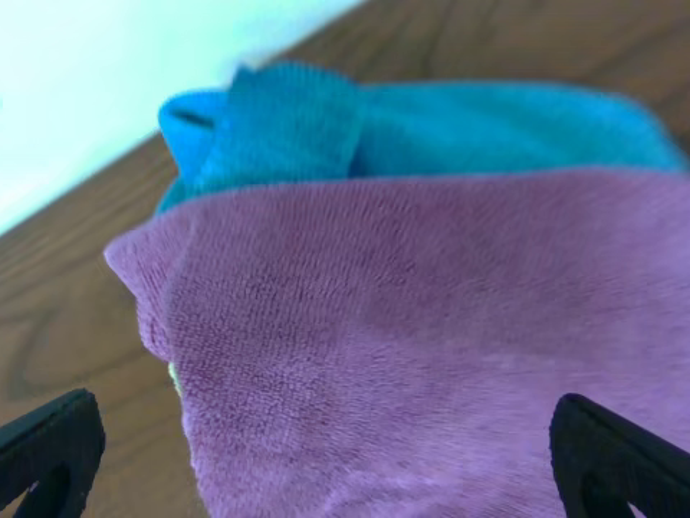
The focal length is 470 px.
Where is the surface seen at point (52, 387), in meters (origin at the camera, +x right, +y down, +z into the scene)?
(-0.159, 0.070, 0.244)

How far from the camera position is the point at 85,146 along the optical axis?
0.261 meters

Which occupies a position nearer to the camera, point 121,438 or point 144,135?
point 121,438

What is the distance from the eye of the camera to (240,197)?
15.2 centimetres

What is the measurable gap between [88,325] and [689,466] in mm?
261

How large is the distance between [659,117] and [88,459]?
0.243 m

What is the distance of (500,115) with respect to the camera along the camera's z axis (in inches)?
7.53

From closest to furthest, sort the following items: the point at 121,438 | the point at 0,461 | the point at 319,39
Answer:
the point at 0,461
the point at 121,438
the point at 319,39

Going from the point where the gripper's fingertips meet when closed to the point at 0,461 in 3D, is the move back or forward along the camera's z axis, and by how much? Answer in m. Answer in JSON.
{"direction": "back", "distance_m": 0.028}

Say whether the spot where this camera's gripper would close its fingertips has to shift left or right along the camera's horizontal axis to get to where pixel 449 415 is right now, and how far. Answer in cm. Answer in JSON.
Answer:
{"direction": "right", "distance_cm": 3.9}

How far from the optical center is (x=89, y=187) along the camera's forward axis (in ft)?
0.869

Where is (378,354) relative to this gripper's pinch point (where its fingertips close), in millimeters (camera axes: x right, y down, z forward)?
(16, -4, 57)

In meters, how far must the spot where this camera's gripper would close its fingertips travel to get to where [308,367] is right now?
0.057

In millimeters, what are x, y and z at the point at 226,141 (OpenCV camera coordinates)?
(-43, -42, 165)

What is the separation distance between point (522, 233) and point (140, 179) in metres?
0.208

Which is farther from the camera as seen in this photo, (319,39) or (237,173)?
(319,39)

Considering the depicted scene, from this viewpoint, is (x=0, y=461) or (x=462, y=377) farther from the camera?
(x=462, y=377)

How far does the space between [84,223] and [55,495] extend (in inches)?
8.42

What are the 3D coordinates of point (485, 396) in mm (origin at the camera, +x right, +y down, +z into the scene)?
(45, 44, 152)

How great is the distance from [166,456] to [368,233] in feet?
0.525

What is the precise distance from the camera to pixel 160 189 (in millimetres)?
254

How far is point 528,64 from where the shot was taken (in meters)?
0.225

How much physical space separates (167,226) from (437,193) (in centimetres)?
9.3

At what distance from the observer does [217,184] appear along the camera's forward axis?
164 mm

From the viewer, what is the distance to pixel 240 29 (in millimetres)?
250

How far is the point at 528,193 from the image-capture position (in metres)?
0.146

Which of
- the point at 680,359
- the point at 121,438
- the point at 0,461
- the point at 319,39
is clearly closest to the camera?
the point at 0,461
